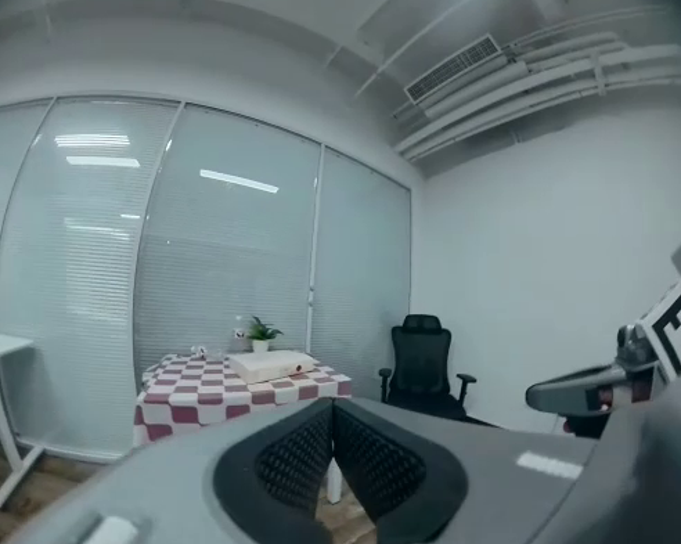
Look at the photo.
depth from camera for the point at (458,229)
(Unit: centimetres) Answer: About 202.7cm.
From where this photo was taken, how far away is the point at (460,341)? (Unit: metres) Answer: About 1.753m.
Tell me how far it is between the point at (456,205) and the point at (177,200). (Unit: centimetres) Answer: About 247.5cm.
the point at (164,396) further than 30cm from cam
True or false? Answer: True.
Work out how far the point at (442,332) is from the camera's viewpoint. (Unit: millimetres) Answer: About 1671mm.
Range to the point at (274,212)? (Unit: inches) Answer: About 55.0in.
